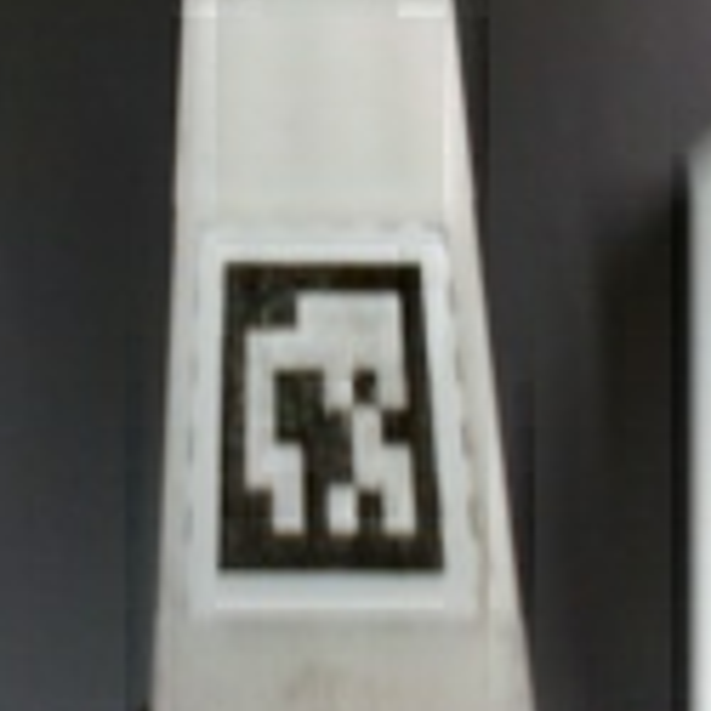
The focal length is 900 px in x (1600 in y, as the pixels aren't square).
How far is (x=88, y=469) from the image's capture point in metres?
0.17

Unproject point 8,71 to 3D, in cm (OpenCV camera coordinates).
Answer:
(-7.1, -3.3, 17.8)

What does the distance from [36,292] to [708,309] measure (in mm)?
134

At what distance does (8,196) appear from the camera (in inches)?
6.92

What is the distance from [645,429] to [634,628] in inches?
0.86

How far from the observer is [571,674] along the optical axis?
177 mm

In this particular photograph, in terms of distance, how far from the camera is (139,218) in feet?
0.58

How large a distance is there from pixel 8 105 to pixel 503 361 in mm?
104

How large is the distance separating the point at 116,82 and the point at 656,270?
111mm

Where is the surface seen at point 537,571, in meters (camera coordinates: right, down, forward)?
(0.035, 0.023, 0.178)

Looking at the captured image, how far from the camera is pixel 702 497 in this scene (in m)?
0.18

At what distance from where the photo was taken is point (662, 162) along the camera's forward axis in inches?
7.42

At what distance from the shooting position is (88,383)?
0.17 meters

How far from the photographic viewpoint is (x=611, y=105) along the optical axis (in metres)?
0.19

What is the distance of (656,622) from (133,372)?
4.13 inches

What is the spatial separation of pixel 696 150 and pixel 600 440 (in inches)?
1.57

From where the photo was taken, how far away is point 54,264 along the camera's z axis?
175mm

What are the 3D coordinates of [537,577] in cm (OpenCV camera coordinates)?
(3.5, 2.4, 17.8)
